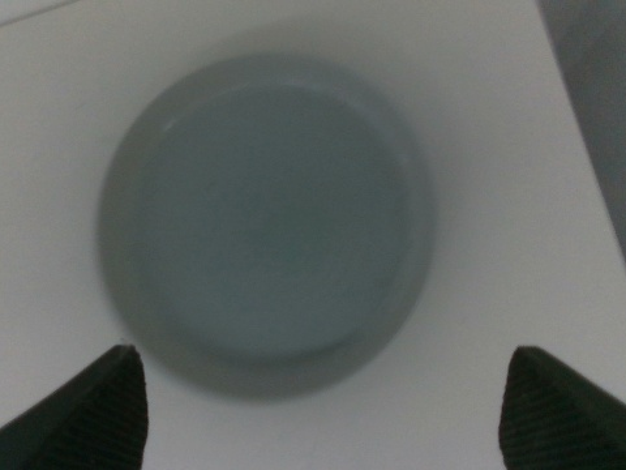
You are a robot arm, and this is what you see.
distance, fingertips to the light grey bowl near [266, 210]: 21.3 cm
